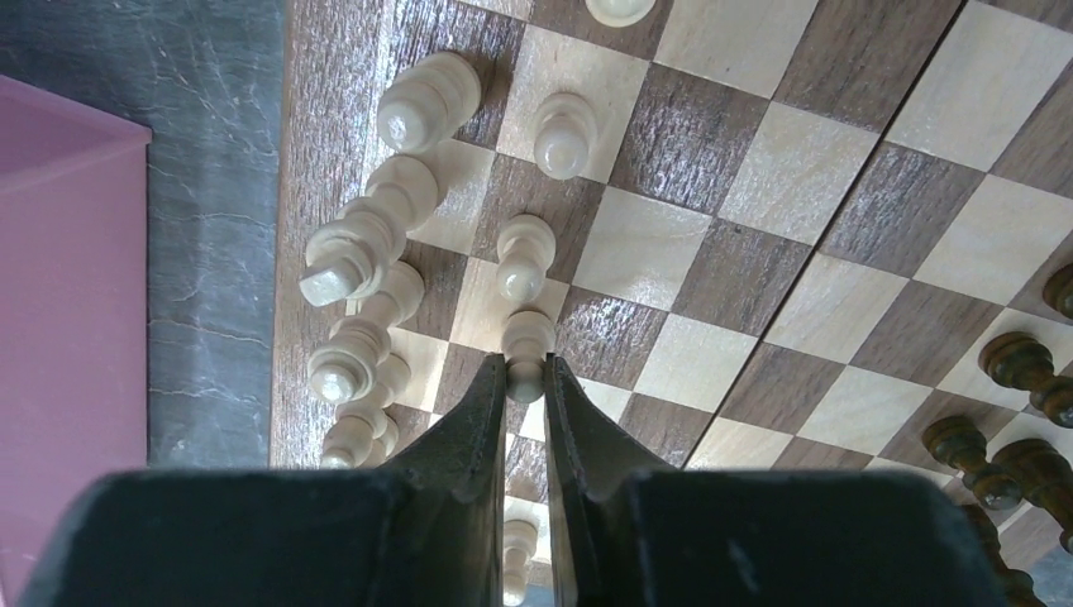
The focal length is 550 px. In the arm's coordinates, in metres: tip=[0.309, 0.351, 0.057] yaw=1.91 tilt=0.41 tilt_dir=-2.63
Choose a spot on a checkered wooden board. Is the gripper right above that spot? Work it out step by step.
Checkered wooden board: pixel (810, 220)
Spot straight below the gripper: (531, 334)
Offset right in the picture ≈ 0.074 m
Offset up in the picture ≈ 0.038 m
Picture right, in the arm's axes = (cos(yaw), sin(yaw)) = (cos(1.91), sin(1.91)) = (-0.333, 0.943)
Picture up, in the arm's axes = (-sin(yaw), cos(yaw)) = (-0.943, -0.333)
Move = offset right · picture right + offset up · picture up = 0.074 · (-0.333, 0.943) + 0.038 · (-0.943, -0.333) = (-0.060, 0.057) m
New position = tip + move = (0.309, 0.351) + (-0.060, 0.057) = (0.249, 0.408) m
Length of the move = √((-0.060)² + 0.057²) = 0.083 m
Lined up (within 0.02 m)? 0.083 ≥ 0.02, so no
